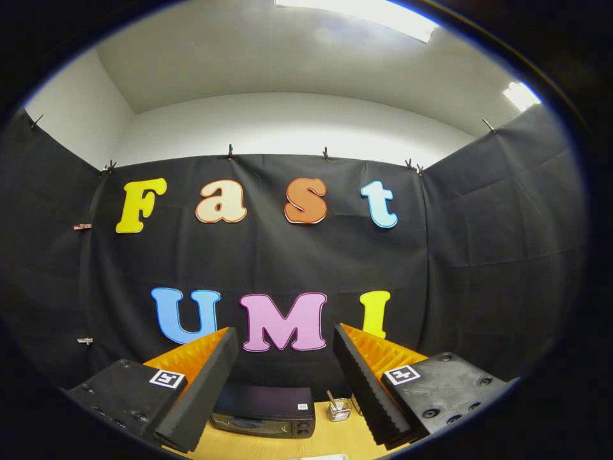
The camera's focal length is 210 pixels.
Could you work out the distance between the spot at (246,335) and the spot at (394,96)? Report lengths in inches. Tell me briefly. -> Between the spot at (246,335) and the spot at (394,96), the distance is 93.9 in.
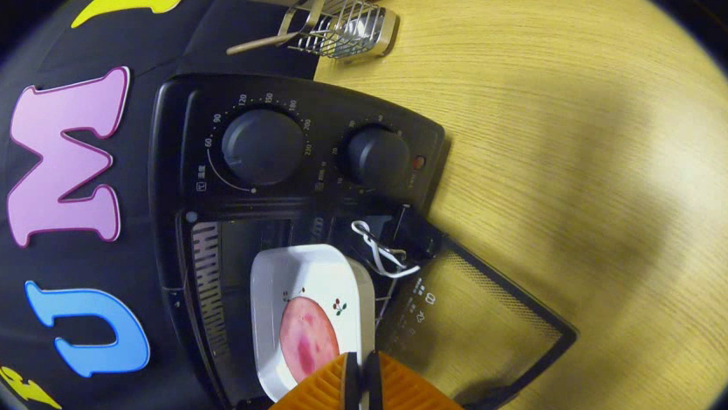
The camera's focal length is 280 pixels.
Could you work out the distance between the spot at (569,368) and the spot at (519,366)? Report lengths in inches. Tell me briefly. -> Between the spot at (569,368) and the spot at (519,366), the distance is 1.5 in.
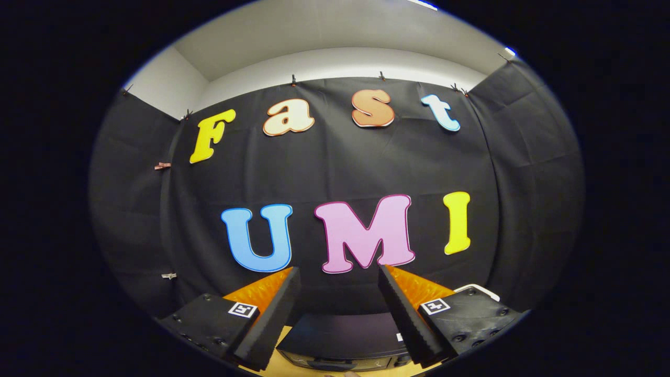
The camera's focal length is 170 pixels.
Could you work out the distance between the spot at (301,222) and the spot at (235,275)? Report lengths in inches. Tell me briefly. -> Between the spot at (301,222) and the spot at (235,275), the distance is 17.0 in.
